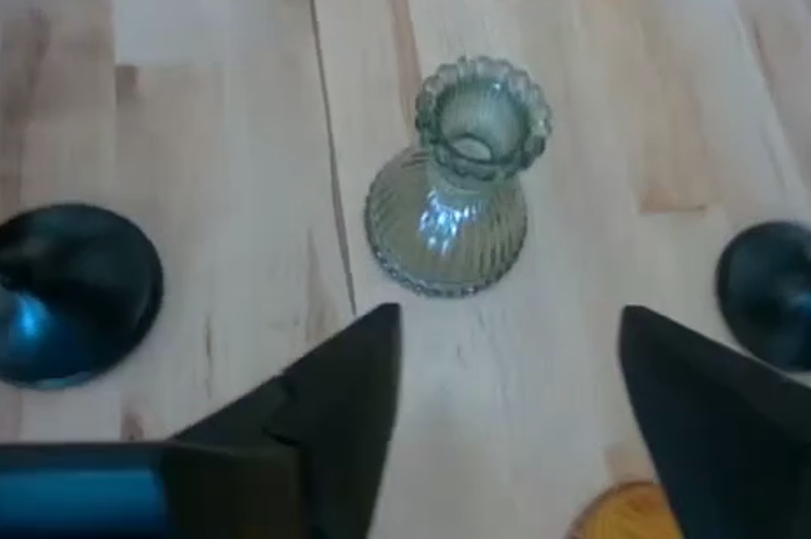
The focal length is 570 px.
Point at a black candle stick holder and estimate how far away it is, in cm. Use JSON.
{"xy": [55, 303], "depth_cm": 19.5}
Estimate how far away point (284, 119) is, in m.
0.246
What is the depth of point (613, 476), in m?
0.221
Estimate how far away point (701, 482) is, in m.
0.078
